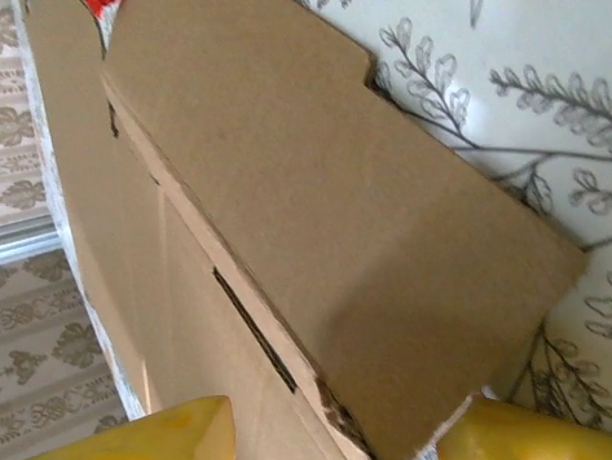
Q1. What distance is point x=483, y=239 from the camera at (cm)? Format: JSON
A1. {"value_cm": 7.5}

Q2. What distance is point x=506, y=58 from the camera at (cm)? Format: JSON
A2. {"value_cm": 6.8}

Q3. What distance is point x=357, y=358 from the camera at (cm)? Format: JSON
A3. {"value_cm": 9.2}

Q4. What distance is point x=237, y=38 from the camera at (cm)? Format: JSON
A4. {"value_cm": 11.7}

